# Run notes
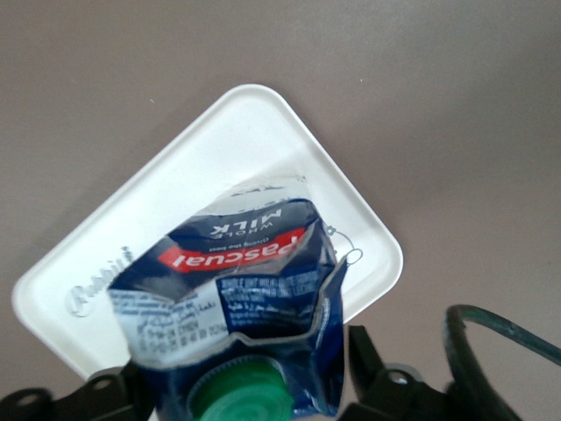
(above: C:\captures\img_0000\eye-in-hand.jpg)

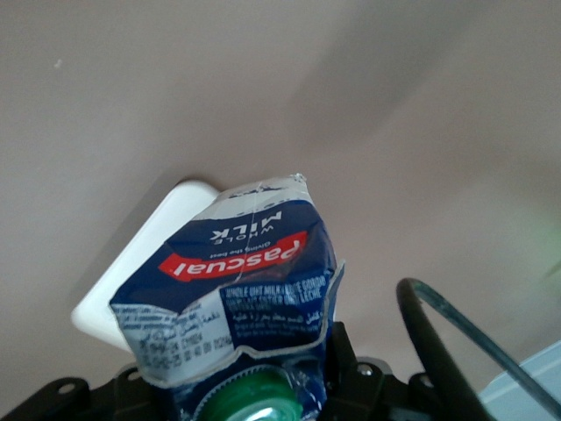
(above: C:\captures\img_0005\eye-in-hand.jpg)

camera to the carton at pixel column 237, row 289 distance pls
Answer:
10.3 cm
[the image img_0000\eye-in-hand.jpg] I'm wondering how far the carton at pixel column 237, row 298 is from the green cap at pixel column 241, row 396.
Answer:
2.8 cm
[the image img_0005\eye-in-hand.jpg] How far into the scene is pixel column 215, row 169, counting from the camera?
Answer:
41.3 cm
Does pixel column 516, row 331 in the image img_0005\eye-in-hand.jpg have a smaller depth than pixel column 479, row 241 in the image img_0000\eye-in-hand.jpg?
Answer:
nope
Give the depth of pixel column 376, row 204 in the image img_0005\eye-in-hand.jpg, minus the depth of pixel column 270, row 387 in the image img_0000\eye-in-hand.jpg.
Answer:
36.1 cm
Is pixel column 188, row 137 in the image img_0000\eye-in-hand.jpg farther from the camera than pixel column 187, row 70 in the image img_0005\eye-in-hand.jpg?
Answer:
nope
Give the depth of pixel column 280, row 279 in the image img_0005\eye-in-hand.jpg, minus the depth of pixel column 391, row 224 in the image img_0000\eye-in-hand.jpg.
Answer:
-19.6 cm
